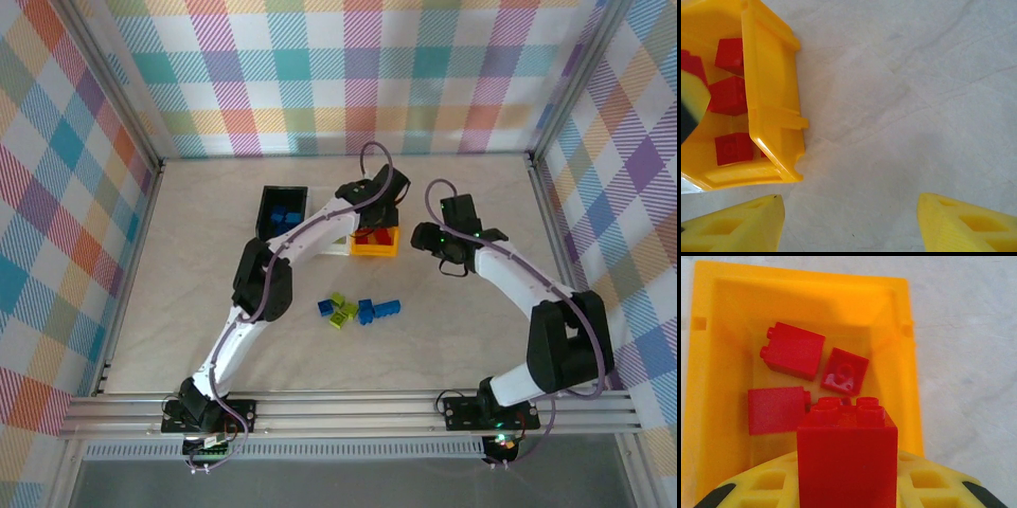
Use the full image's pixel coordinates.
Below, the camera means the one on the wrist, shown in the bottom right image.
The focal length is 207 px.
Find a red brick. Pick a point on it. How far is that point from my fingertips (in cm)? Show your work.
Where the fingertips would meet: at (847, 460), depth ≈ 9.3 cm
Red brick: at (847, 461), depth ≈ 6.0 cm
Ahead = object depth - fingertip depth = 6.0 - 9.3 = -3.3 cm
Right of the fingertips ≈ 0.0 cm
Down from the fingertips ≈ -1.2 cm
Total distance = sqrt(ahead^2 + right^2 + down^2) = sqrt((-3.3)^2 + 0.0^2 + (-1.2)^2) = 3.5 cm
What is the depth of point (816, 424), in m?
0.062
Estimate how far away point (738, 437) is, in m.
0.140
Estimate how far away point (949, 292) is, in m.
0.224
